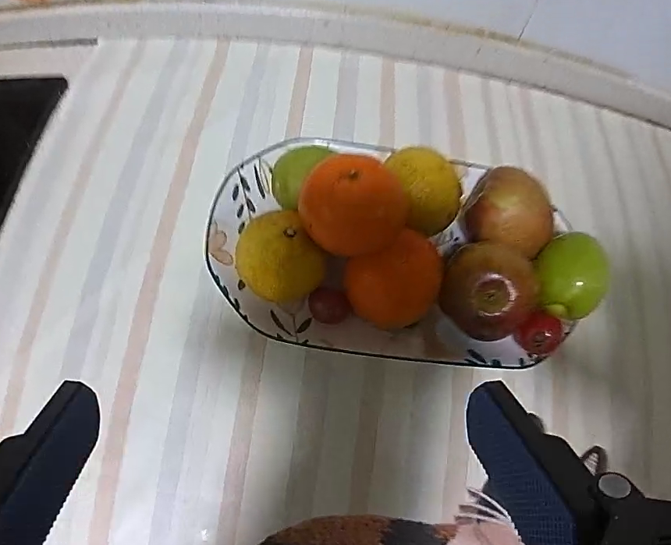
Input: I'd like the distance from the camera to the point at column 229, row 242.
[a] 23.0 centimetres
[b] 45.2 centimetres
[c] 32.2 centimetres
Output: c
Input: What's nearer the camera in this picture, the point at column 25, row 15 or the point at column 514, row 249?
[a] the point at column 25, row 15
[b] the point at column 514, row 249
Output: b
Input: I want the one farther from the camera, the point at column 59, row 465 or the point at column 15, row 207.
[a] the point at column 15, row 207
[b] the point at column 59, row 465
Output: a
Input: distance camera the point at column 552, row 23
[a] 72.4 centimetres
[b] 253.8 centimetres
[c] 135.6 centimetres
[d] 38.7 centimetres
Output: d
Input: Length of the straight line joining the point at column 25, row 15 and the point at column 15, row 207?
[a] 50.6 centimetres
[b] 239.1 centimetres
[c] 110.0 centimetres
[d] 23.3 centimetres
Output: d
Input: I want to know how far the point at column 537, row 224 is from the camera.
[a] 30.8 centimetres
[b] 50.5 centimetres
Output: a
